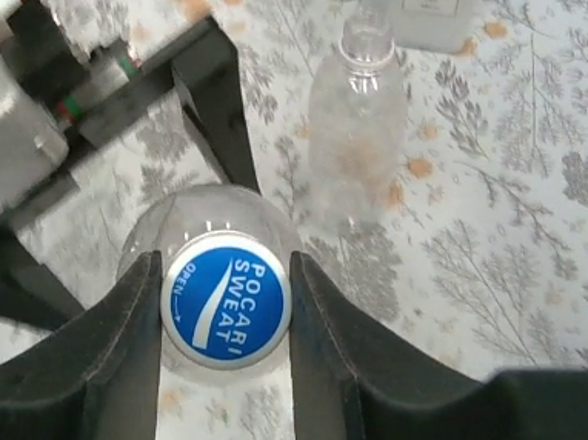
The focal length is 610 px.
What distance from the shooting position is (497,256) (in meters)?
0.490

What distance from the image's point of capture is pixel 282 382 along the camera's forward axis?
0.073m

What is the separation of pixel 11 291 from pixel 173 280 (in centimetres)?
11.5

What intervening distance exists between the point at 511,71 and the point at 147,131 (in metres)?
0.342

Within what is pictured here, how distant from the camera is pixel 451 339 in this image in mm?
463

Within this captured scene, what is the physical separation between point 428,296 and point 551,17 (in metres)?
0.312

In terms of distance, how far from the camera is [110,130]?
0.214m

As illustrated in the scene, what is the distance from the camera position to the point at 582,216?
502mm

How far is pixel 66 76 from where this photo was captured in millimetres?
145

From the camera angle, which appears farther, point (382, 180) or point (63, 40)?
point (382, 180)

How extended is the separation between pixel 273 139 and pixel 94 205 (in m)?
0.171

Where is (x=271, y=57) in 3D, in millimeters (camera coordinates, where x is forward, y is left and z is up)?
(589, 23, 160)

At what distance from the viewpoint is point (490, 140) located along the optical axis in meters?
0.536

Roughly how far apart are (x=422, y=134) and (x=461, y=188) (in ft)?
0.199

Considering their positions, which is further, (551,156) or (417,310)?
(551,156)

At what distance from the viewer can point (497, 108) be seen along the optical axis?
1.807 ft

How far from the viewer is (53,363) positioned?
7.7 centimetres

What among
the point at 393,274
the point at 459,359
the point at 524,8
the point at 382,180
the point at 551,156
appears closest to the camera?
the point at 382,180

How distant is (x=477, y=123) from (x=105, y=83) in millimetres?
418

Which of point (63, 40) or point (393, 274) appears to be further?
point (393, 274)

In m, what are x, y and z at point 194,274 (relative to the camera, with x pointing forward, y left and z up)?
(0.134, 0.022, -0.012)

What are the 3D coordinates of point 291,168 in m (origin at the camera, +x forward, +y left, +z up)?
(0.534, 0.003, 0.046)

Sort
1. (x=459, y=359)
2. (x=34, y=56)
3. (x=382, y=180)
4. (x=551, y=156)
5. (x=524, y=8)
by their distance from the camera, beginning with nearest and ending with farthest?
(x=34, y=56), (x=382, y=180), (x=459, y=359), (x=551, y=156), (x=524, y=8)
